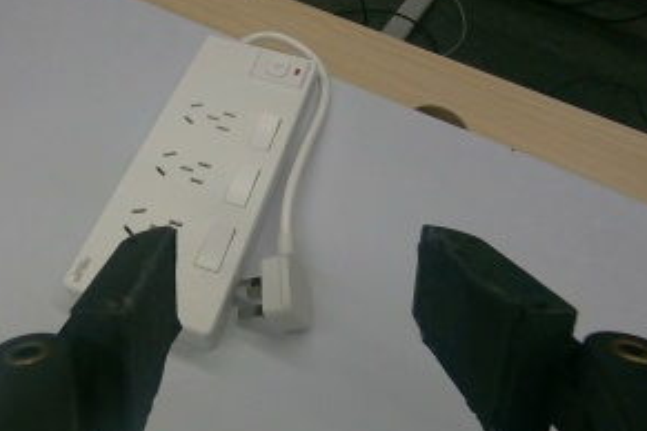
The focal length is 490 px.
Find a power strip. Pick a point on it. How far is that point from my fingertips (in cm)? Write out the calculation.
Where the fingertips would meet: at (290, 260), depth ≈ 11.2 cm
Power strip: at (203, 174), depth ≈ 29.2 cm
Forward = object depth − fingertip depth = 29.2 − 11.2 = 18.0 cm
Right of the fingertips ≈ -3.8 cm
Down from the fingertips ≈ -4.2 cm
Distance = √(forward² + right² + down²) = √(18.0² + (-3.8)² + (-4.2)²) = 18.9 cm
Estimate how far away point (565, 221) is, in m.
0.309
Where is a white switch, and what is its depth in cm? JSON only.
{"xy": [267, 125], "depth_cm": 31.2}
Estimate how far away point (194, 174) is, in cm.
29.2
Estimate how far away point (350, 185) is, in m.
0.320
